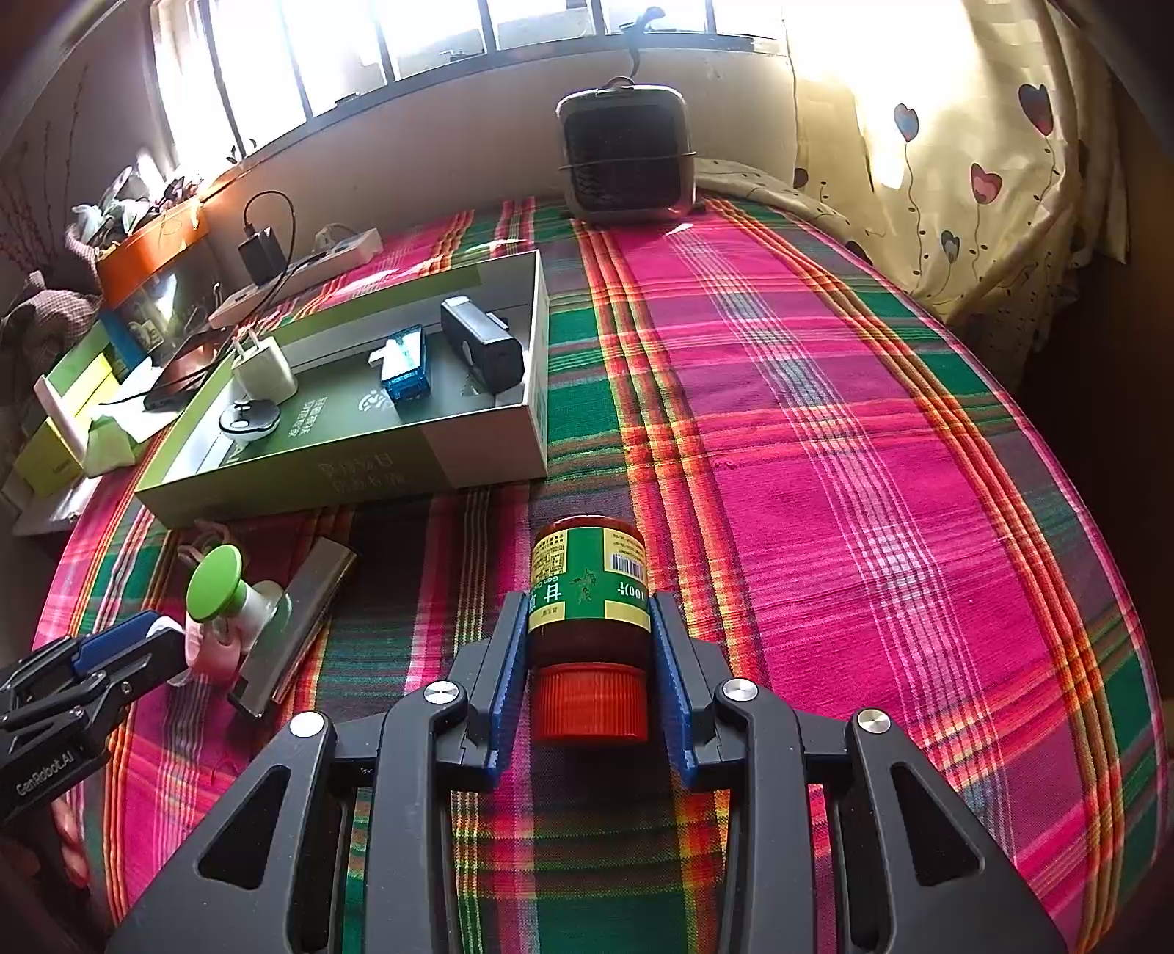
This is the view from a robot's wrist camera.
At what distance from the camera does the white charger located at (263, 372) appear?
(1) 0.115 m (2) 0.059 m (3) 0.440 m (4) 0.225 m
(4)
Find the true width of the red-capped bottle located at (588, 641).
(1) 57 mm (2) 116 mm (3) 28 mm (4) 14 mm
(3)
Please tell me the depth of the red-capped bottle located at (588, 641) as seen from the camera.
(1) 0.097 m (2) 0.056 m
(1)
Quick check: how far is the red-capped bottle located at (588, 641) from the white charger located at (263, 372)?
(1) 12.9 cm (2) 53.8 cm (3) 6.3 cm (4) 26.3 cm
(4)
